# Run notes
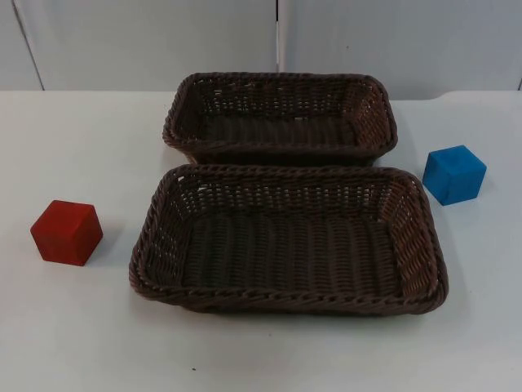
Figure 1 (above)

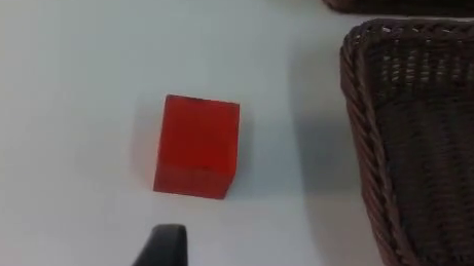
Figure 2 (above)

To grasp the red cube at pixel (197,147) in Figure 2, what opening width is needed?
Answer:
49 millimeters
